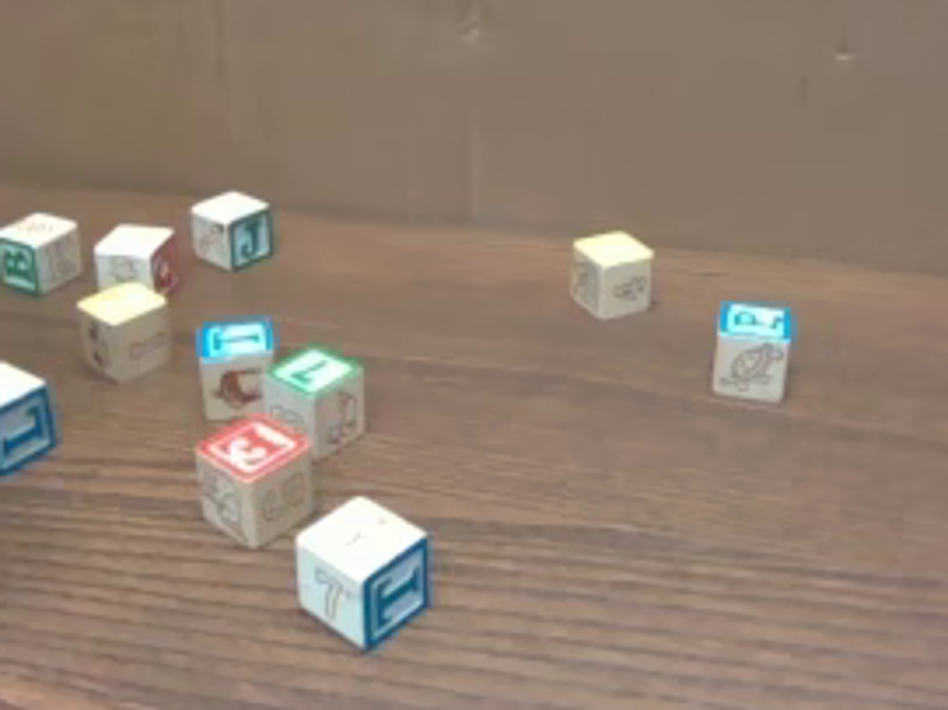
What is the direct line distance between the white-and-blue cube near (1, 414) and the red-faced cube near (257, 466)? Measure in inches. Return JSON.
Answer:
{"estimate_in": 4.4}
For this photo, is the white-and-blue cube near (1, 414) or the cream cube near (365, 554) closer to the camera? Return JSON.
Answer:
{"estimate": "cream cube"}
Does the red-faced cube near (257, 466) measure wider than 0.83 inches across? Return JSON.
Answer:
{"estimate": true}
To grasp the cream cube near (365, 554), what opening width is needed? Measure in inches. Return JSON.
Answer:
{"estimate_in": 1.7}
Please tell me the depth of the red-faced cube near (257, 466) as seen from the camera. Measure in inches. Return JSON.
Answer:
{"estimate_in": 15.5}
